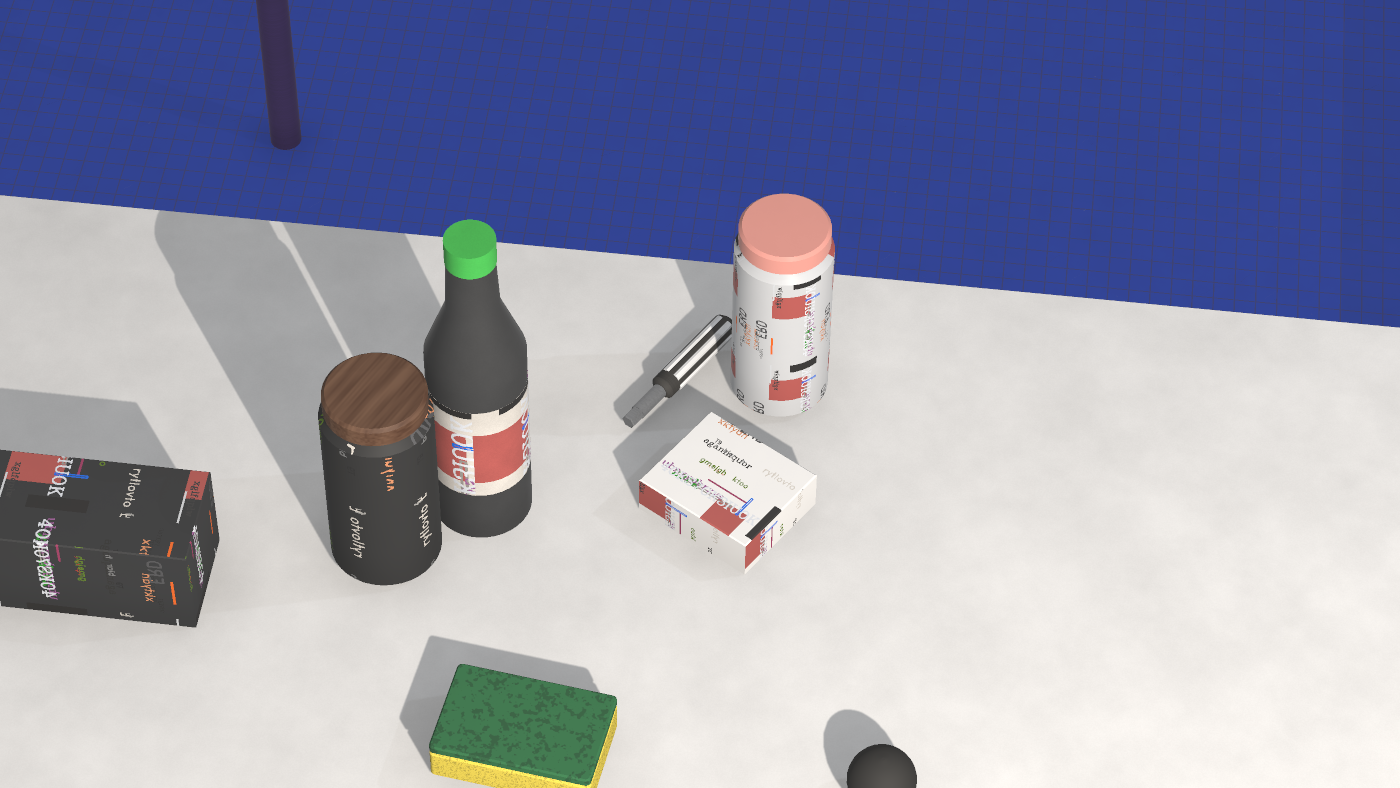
> gripper aperture needed for the jar @ (782,305)?
Roughly 0.06 meters.
> Could you tell me the width of the bottle @ (478,392)?
Roughly 0.06 meters.
> How far should the jaws open to grab the box @ (727,492)?
Roughly 0.09 meters.
> So how far away from us is the box @ (727,492) in this picture?
Roughly 2.29 meters.
